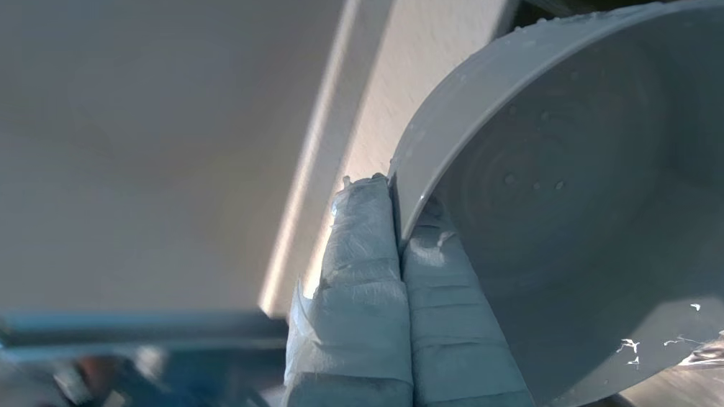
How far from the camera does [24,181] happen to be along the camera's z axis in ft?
1.363

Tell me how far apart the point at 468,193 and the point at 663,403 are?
42.7cm

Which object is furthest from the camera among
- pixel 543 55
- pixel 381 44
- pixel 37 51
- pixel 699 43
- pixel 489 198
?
pixel 381 44

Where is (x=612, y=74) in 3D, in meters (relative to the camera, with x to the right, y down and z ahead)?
(0.078, -0.040, 0.148)

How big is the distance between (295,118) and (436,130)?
0.426 metres

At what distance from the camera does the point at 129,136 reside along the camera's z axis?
0.446 m

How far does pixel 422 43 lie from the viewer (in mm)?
440

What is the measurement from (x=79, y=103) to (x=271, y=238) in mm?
255

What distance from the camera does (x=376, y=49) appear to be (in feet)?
1.633

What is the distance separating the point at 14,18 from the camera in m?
0.366

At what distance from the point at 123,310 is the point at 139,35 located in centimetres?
30.2

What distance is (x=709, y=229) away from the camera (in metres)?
0.164

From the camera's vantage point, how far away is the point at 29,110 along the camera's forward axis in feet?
1.298

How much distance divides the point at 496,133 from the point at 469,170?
0.048ft

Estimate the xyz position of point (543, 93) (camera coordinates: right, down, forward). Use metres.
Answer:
(0.056, -0.034, 0.148)

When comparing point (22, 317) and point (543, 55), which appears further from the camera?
point (22, 317)

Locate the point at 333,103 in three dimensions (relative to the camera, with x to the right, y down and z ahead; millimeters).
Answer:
(-32, -112, 524)

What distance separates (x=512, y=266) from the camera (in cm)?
18.5

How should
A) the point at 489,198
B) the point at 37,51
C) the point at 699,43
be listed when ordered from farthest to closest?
the point at 37,51 → the point at 489,198 → the point at 699,43

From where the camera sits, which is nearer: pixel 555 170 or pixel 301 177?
pixel 555 170

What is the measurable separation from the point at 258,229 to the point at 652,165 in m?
0.456

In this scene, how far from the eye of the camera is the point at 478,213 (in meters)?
0.169
